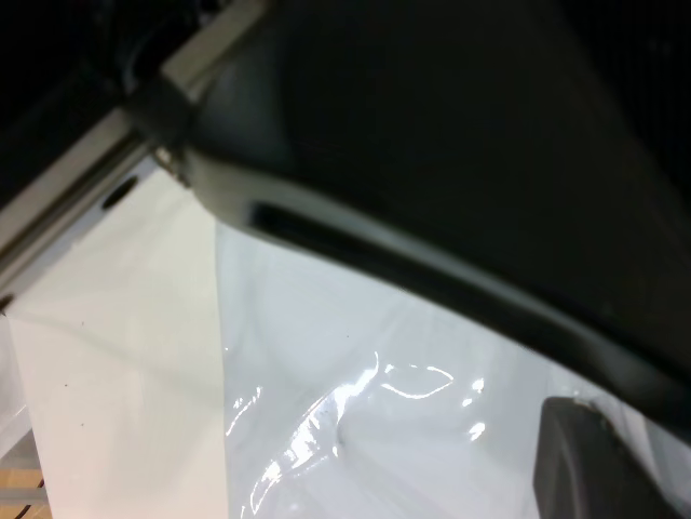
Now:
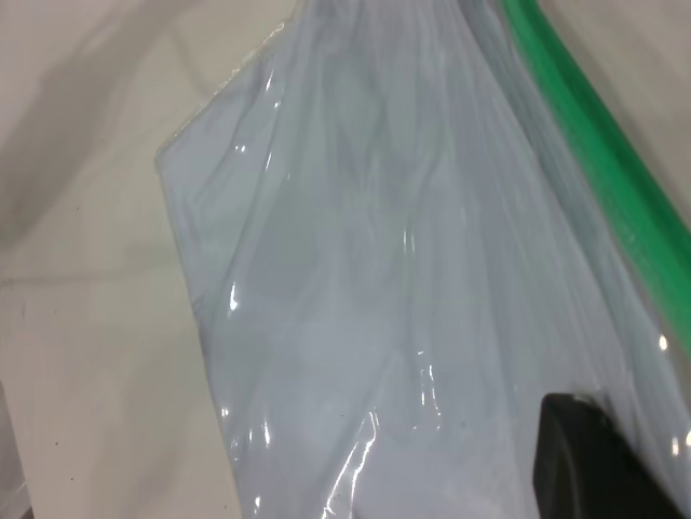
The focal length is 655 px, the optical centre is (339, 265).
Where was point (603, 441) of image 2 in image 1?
on the gripper
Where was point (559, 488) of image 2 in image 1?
on the gripper
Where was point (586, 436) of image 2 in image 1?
on the gripper
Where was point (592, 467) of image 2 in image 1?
on the gripper
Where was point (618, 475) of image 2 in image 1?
on the gripper
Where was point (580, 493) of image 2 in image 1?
on the gripper
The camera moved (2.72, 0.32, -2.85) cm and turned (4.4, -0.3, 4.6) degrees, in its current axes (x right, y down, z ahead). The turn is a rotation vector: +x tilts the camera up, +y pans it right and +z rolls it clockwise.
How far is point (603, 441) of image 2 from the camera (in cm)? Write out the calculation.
Same point in image 1: it moves with the camera, so can't triangulate
Depth ≈ 10.5 cm
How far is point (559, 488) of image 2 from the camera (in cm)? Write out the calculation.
Same point in image 1: it moves with the camera, so can't triangulate
Depth ≈ 10.8 cm
